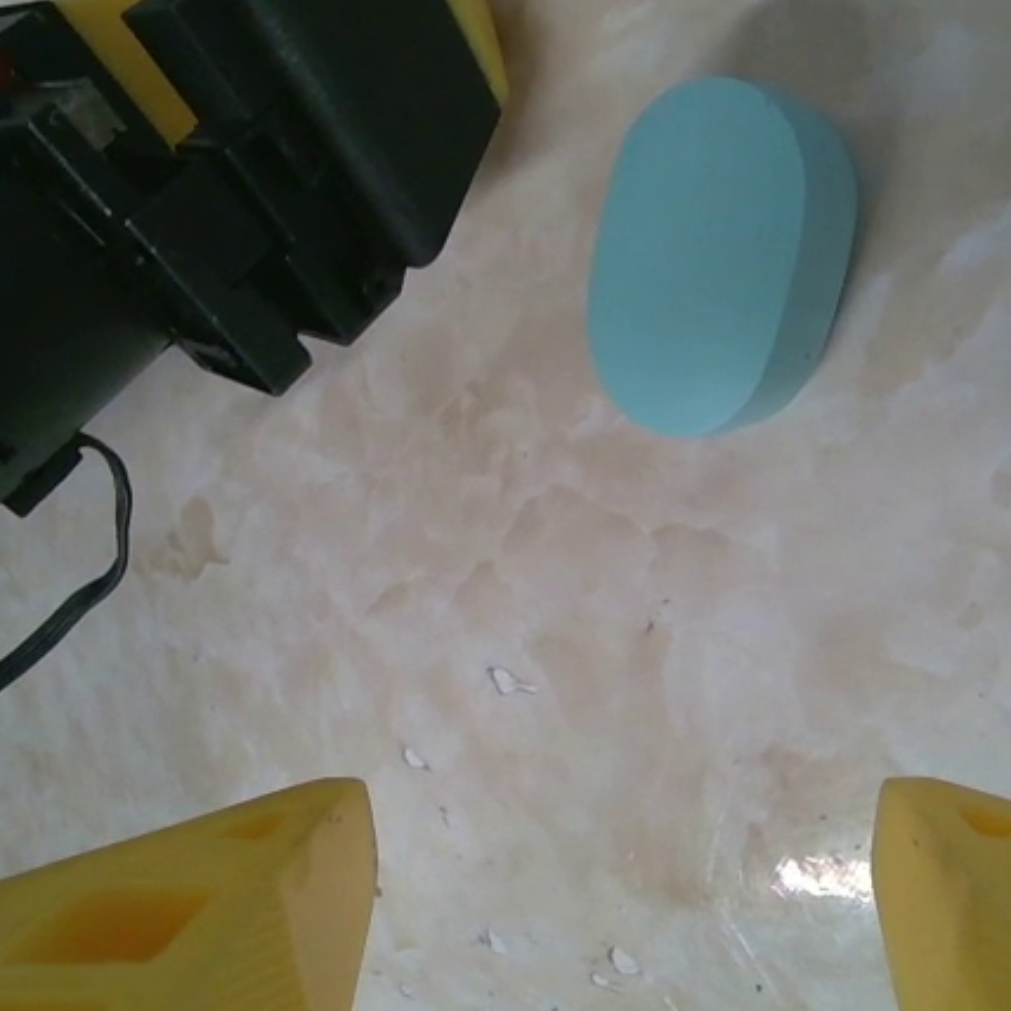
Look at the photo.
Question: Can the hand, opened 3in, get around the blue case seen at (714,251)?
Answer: yep

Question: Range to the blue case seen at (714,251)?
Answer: It's roughly 6in from the lens.

